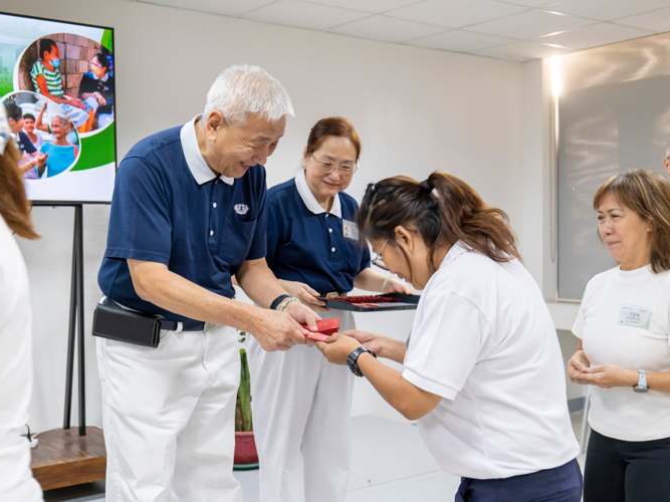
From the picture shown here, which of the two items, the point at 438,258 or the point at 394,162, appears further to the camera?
the point at 394,162

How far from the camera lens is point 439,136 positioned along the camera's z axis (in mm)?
5485

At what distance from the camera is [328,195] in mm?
2715

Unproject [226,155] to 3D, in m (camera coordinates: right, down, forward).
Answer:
(-0.29, -0.26, 1.89)

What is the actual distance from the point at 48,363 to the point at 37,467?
0.81 metres

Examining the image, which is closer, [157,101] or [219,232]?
[219,232]

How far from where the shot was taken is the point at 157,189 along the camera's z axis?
1818mm

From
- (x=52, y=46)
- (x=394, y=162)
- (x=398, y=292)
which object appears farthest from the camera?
(x=394, y=162)

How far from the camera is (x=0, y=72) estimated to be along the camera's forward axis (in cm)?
323

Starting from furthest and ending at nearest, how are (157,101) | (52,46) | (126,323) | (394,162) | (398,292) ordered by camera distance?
(394,162) > (157,101) > (52,46) > (398,292) > (126,323)

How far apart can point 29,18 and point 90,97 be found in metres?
0.44

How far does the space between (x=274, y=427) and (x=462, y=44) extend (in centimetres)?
371

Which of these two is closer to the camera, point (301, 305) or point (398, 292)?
point (301, 305)

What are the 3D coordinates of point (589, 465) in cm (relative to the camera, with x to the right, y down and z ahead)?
(72, 61, 200)

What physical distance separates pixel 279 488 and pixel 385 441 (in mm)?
1910

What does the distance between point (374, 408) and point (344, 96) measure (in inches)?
88.0

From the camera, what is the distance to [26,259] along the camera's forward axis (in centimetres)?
374

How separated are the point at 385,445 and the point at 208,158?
2.86 metres

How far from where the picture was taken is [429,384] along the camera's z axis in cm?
144

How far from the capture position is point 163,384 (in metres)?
1.81

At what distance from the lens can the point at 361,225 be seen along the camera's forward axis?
173 centimetres

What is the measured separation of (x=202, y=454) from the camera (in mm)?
1937

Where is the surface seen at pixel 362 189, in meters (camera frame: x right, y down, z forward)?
(0.20, -0.44, 5.05)
